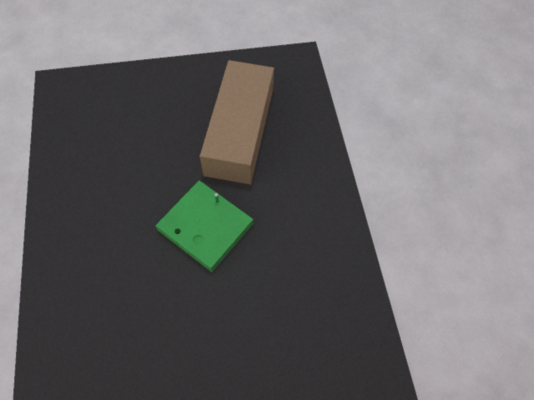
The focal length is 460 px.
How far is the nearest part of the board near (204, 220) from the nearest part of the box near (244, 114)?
1.5 centimeters
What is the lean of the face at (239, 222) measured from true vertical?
90°
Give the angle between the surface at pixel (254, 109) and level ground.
0°
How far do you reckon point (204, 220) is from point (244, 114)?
14.9 centimeters
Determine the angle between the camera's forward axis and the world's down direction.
26°
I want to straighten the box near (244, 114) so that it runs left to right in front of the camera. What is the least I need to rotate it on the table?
79°
